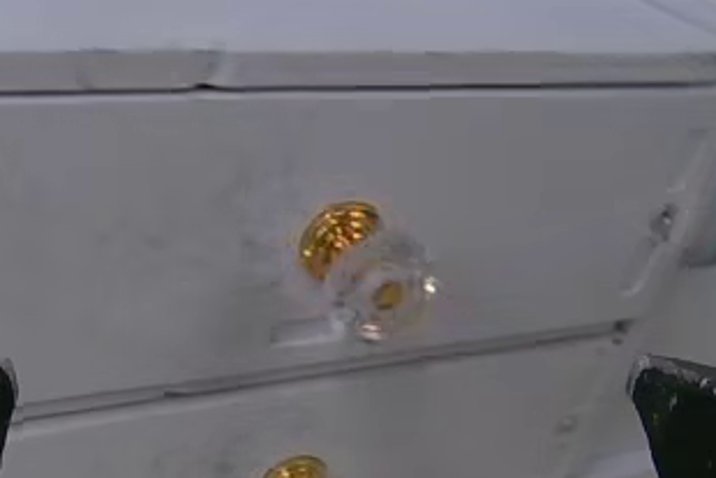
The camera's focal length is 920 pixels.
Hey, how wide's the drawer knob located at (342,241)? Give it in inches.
0.7 in

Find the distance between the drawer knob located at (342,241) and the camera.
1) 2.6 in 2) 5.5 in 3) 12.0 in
2) 5.5 in

